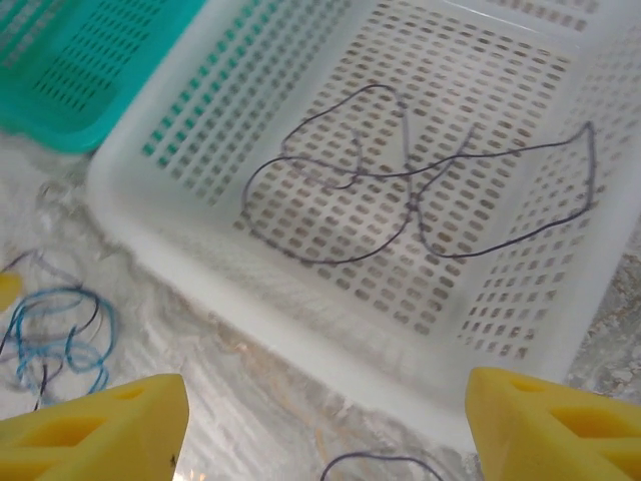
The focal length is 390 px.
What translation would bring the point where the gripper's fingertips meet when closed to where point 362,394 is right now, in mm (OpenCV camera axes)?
(17, 32, 79)

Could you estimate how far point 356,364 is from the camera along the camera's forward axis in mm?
177

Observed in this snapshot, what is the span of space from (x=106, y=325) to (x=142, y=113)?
174 millimetres

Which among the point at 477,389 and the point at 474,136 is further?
the point at 474,136

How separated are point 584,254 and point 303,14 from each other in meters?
0.26

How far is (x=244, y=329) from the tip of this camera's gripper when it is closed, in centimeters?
10.1

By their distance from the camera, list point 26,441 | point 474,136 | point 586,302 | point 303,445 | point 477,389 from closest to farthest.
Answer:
point 26,441 → point 477,389 → point 586,302 → point 303,445 → point 474,136

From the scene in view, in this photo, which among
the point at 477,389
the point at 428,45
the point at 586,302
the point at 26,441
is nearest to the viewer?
the point at 26,441

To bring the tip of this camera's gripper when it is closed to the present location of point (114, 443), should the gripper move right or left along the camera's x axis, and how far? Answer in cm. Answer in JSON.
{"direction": "left", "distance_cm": 3.5}

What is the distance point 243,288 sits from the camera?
0.20 meters

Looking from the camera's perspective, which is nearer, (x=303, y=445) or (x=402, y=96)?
(x=303, y=445)

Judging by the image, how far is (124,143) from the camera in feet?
0.74

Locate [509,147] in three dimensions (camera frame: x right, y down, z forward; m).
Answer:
(0.143, -0.071, 0.298)

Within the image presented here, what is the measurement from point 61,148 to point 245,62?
0.434 feet

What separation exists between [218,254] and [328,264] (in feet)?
0.27

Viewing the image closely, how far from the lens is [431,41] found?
333mm

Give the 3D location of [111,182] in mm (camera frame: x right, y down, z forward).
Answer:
(-120, -33, 222)

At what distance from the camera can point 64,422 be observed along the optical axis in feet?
0.23

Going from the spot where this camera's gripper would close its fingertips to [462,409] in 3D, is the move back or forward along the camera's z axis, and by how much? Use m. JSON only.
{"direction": "forward", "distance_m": 0.076}

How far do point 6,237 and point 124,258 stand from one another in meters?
0.12

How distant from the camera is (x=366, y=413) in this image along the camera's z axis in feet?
0.87

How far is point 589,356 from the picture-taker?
0.26 metres

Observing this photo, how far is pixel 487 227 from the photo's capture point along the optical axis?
0.28 meters

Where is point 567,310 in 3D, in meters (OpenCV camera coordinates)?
(0.107, 0.030, 0.169)

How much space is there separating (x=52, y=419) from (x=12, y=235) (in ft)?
1.16

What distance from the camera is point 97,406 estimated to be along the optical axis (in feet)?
0.24

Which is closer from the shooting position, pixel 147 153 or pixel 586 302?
pixel 586 302
